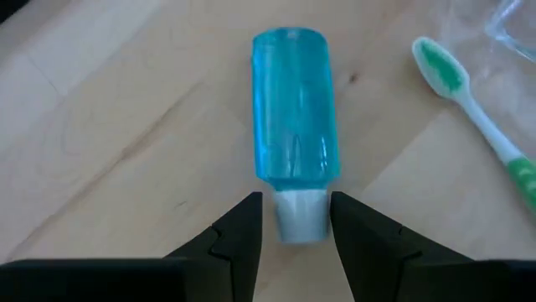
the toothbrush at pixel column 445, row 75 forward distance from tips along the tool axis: 2.7 cm.
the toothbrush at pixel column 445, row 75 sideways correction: 6.7 cm to the right.
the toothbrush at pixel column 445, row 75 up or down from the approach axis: Up.
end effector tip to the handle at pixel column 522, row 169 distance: 9.4 cm.
